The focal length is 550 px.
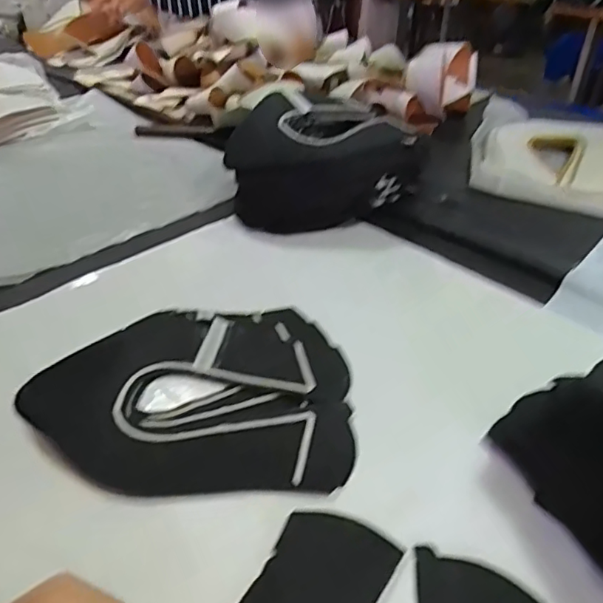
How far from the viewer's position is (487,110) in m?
0.939

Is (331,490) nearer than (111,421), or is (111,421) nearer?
(331,490)

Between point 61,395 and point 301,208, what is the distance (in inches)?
13.42

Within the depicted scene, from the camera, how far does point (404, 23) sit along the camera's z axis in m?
2.532

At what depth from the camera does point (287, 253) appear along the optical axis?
0.616m

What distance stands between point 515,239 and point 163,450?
0.508 metres

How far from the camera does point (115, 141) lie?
0.872 metres

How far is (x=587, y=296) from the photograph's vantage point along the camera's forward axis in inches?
21.91

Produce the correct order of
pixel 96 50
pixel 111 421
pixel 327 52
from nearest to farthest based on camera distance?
pixel 111 421
pixel 327 52
pixel 96 50

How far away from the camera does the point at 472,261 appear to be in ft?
2.057

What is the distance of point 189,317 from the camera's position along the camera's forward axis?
506 millimetres

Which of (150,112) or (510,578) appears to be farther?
(150,112)

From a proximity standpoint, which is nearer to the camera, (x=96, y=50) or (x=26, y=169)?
(x=26, y=169)

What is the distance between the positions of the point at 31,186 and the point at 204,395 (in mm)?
440

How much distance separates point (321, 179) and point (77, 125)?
479mm

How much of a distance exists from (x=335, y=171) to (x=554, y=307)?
280mm

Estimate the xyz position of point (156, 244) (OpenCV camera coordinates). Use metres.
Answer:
(-0.163, -0.064, 0.617)

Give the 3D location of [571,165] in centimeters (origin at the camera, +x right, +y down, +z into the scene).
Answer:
(38.1, -19.2, 77.4)

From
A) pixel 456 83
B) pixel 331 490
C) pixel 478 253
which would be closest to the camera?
pixel 331 490

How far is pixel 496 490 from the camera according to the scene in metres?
0.377

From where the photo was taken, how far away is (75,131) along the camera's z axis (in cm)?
88.1

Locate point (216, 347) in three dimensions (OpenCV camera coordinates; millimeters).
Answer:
(-73, 40, 473)

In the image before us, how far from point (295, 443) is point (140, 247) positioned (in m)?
0.324
